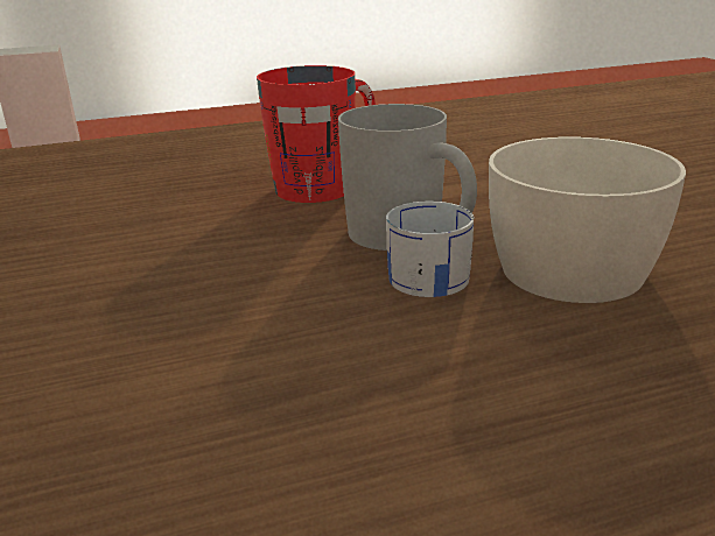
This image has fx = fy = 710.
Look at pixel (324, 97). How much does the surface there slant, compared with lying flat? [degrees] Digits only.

88

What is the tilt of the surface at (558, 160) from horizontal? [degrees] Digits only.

87

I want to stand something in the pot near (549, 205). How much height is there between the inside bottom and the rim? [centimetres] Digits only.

6.4

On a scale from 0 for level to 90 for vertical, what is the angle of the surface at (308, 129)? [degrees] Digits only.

86

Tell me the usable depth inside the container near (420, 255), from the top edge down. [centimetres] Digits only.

3.7

